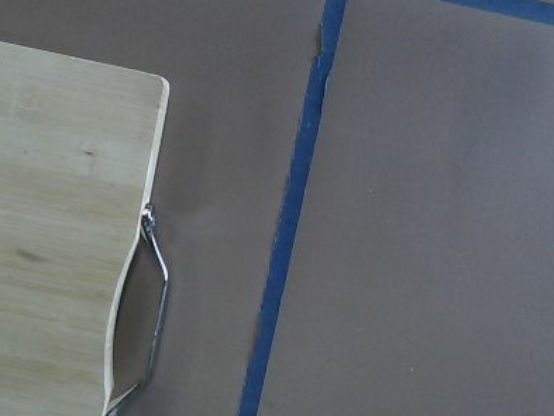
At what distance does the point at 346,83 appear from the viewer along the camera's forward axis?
1.091 ft

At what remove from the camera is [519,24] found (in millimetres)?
331

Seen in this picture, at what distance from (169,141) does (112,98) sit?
3.5 centimetres

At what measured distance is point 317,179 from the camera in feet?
1.101

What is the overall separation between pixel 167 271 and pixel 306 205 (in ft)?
0.261

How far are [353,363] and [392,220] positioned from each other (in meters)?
0.078

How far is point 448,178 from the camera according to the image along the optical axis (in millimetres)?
336

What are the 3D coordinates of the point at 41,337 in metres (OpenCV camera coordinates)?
(-0.119, 0.065, 0.330)

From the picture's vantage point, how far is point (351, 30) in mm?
331

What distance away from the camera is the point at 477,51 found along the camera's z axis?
0.332 meters

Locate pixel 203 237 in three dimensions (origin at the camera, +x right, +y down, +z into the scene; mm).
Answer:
(-38, 15, 337)

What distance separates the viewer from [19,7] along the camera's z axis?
329mm

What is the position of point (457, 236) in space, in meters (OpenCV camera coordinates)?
(0.094, 0.015, 0.338)

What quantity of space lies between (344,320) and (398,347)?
3.2 cm

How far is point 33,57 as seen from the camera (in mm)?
320

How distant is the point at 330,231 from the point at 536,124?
120 millimetres

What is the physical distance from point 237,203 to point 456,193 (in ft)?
0.372

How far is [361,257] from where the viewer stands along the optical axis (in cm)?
33.8
